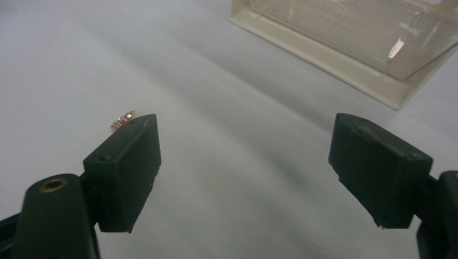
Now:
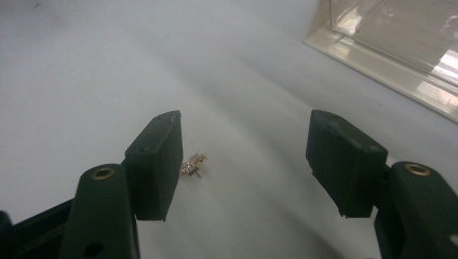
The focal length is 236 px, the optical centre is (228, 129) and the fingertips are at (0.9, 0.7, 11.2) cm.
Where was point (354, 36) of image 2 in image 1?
[271, 14]
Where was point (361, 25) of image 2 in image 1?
[276, 5]
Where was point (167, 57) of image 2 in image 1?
[109, 37]
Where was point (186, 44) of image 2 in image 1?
[126, 25]
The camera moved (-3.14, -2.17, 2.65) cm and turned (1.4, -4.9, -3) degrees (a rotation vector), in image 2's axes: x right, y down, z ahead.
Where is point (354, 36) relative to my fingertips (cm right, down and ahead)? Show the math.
Same point in image 1: (271, 14)
Lens distortion: small
Corrected for the turn = (271, 14) rotated by (-1.4, 4.9, 3) degrees = (298, 22)
Disparity in x = 298 - 354 = -56 px
Pixels from centre = 298 - 228 = 70 px
Depth = (focal length * move right - pixels from centre * move ahead) / disparity = (236 * (-3.14) - 70 * 2.65) / (-56) = (-741.04 - 185.5) / (-56) = -926.54 / (-56) = 16.5 cm
Right of the camera = (x - centre x) * depth / focal length = (354 - 228) * 16.5 / 236 = 8.8 cm
Down from the camera = (y - centre y) * depth / focal length = (36 - 129) * 16.5 / 236 = -6.5 cm
From the fingertips = (right, down, depth) - fingertips = (8.8, -6.5, 16.5) - (0.9, 0.7, 11.2) = (7.9, -7.2, 5.3) cm
Between the fingers? no
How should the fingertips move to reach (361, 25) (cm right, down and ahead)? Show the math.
Same point in image 1: (276, 5)
Lens distortion: small
Corrected for the turn = (276, 5) rotated by (-1.4, 4.9, 3) degrees = (303, 13)
Disparity in x = 303 - 361 = -58 px
Pixels from centre = 303 - 228 = 75 px
Depth = (focal length * move right - pixels from centre * move ahead) / disparity = (236 * (-3.14) - 75 * 2.65) / (-58) = (-741.04 - 198.75) / (-58) = -939.79 / (-58) = 16.2 cm
Right of the camera = (x - centre x) * depth / focal length = (361 - 228) * 16.2 / 236 = 9.1 cm
Down from the camera = (y - centre y) * depth / focal length = (25 - 129) * 16.2 / 236 = -7.1 cm
From the fingertips = (right, down, depth) - fingertips = (9.1, -7.1, 16.2) - (0.9, 0.7, 11.2) = (8.2, -7.8, 5.0) cm
Between the fingers? no
